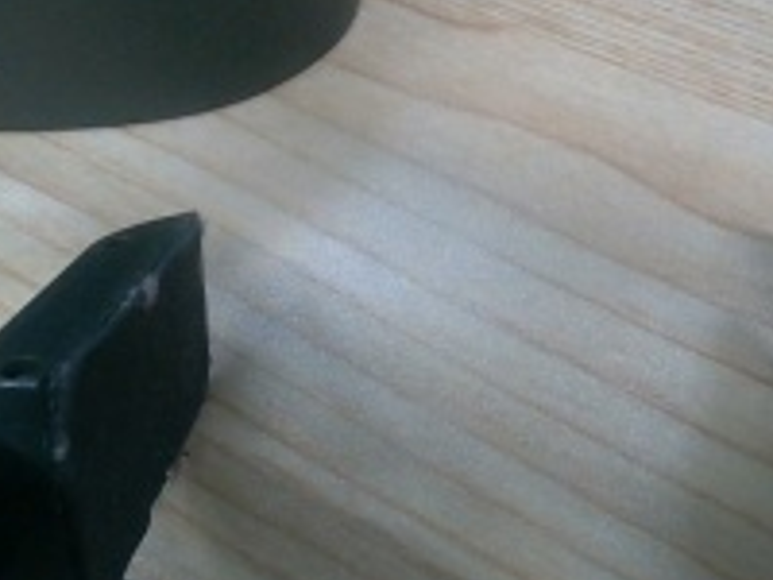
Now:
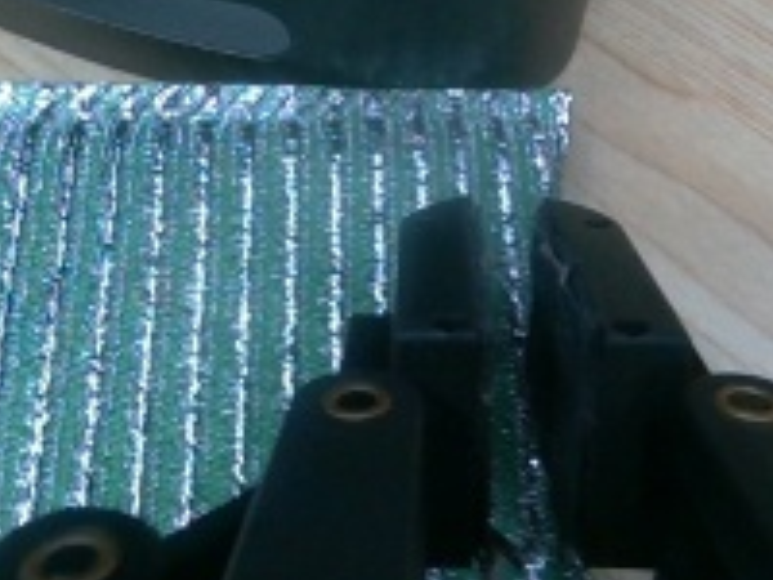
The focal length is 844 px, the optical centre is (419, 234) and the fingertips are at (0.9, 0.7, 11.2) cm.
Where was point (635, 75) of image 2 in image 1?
[432, 19]
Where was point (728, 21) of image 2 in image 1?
out of view
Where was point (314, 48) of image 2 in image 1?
[26, 44]
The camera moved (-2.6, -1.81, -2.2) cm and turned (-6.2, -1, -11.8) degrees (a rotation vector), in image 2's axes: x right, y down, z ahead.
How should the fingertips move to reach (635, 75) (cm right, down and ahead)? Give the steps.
Same point in image 1: (432, 19)
Lens distortion: small
Corrected for the turn = (432, 19) rotated by (6.2, 1, 11.8) degrees = (502, -72)
Parallax in y = -72 - 75 = -147 px
Pixels from centre = -72 - 234 = -306 px
Depth = (focal length * move down - pixels from centre * move ahead) / parallax = (844 * (-1.81) - (-306) * (-2.2)) / (-147) = (-1527.64 - 673.2) / (-147) = -2200.84 / (-147) = 15.0 cm
Right of the camera = (x - centre x) * depth / focal length = (635 - 419) * 15.0 / 844 = 3.8 cm
Down from the camera = (y - centre y) * depth / focal length = (75 - 234) * 15.0 / 844 = -2.8 cm
From the fingertips = (right, down, depth) - fingertips = (3.8, -2.8, 15.0) - (0.9, 0.7, 11.2) = (2.9, -3.5, 3.8) cm
Between the fingers? no
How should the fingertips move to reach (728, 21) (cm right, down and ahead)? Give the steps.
Same point in image 1: out of view, so can't triangulate
Depth: about 15.6 cm
Right of the camera = (x - centre x) * depth / focal length = (728 - 419) * 15.6 / 844 = 5.7 cm
Down from the camera = (y - centre y) * depth / focal length = (21 - 234) * 15.6 / 844 = -3.9 cm
From the fingertips = (right, down, depth) - fingertips = (5.7, -3.9, 15.6) - (0.9, 0.7, 11.2) = (4.8, -4.6, 4.4) cm
Between the fingers? no
